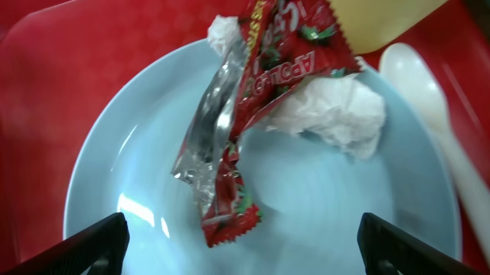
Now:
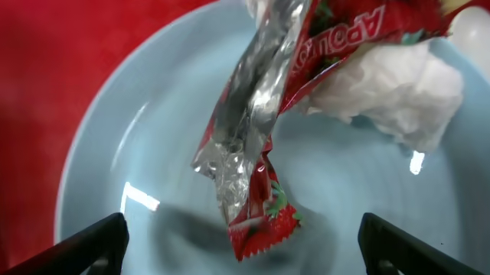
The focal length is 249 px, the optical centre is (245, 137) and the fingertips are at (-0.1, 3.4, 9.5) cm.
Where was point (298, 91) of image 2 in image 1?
[256, 112]
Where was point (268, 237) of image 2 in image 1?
[234, 230]
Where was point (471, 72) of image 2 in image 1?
[393, 94]
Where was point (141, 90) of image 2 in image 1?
[132, 115]
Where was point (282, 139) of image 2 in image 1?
[250, 152]
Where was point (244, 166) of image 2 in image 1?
[213, 174]
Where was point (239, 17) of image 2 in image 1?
[209, 56]
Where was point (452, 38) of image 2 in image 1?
[383, 68]
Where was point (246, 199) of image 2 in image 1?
[214, 198]
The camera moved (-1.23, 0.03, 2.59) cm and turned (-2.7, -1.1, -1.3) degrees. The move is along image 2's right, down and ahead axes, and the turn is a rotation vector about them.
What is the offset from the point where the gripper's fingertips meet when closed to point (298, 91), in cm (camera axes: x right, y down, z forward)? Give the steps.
Match in image 1: (256, 112)
Lens distortion: small
Without the rotation = (256, 112) rotated by (2.7, 1.1, 1.3) degrees = (262, 100)
Shift in x = 262 - 298 = -36 px
Pixels from centre = 262 - 245 = 17 px
Depth = (focal length · move right - pixels from centre · move ahead) / shift = (249 · (-1.23) - 17 · 2.59) / (-36) = (-306.27 - 44.03) / (-36) = -350.3 / (-36) = 9.7 cm
Right of the camera = (x - centre x) · depth / focal length = (298 - 245) · 9.7 / 249 = 2.1 cm
Down from the camera = (y - centre y) · depth / focal length = (91 - 137) · 9.7 / 249 = -1.8 cm
From the fingertips = (right, down, depth) - fingertips = (2.1, -1.8, 9.7) - (-0.1, 3.4, 9.5) = (2.2, -5.2, 0.2) cm
If I closed now, would that point be between the fingertips? no
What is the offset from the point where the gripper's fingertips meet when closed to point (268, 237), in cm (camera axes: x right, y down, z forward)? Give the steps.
Match in image 1: (234, 230)
Lens distortion: small
Without the rotation = (234, 230) rotated by (2.7, 1.1, 1.3) degrees = (237, 217)
Shift in x = 237 - 268 = -31 px
Pixels from centre = 237 - 245 = -8 px
Depth = (focal length · move right - pixels from centre · move ahead) / shift = (249 · (-1.23) - (-8) · 2.59) / (-31) = (-306.27 - (-20.72)) / (-31) = -285.55 / (-31) = 9.2 cm
Right of the camera = (x - centre x) · depth / focal length = (268 - 245) · 9.2 / 249 = 0.8 cm
Down from the camera = (y - centre y) · depth / focal length = (237 - 137) · 9.2 / 249 = 3.7 cm
From the fingertips = (right, down, depth) - fingertips = (0.8, 3.7, 9.2) - (-0.1, 3.4, 9.5) = (0.9, 0.3, -0.3) cm
If I closed now, would that point be between the fingertips? yes
